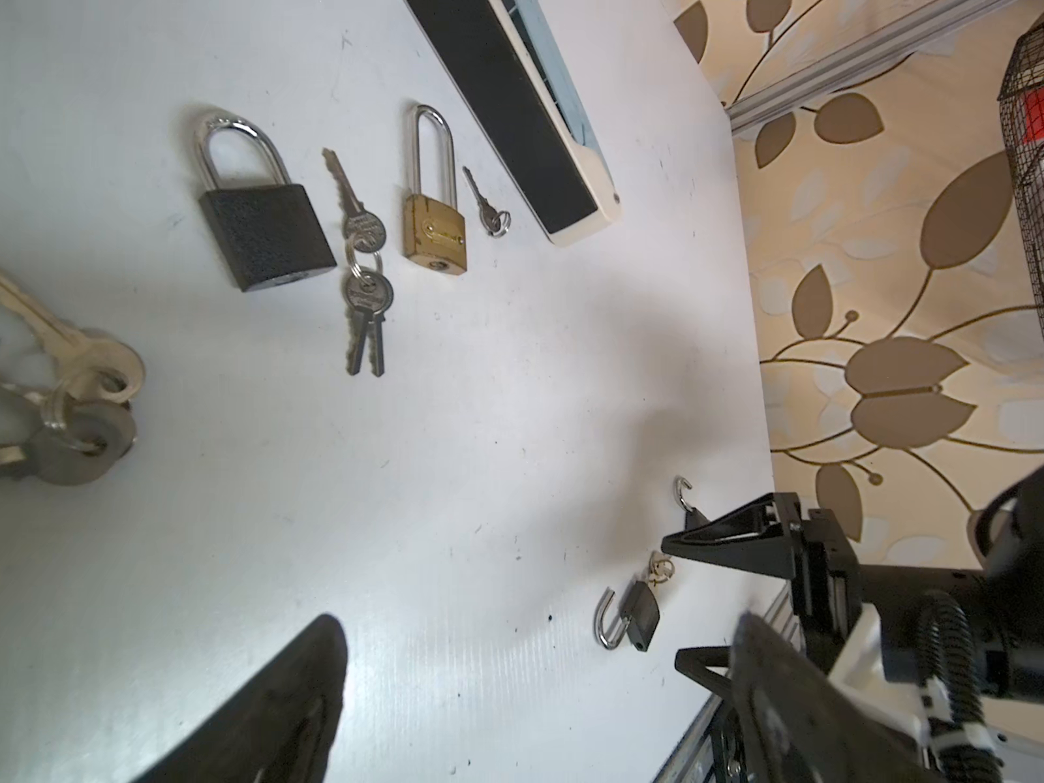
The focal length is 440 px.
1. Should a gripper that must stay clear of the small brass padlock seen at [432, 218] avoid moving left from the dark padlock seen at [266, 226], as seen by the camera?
No
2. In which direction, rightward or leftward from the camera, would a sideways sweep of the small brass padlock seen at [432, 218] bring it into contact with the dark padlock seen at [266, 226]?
Leftward
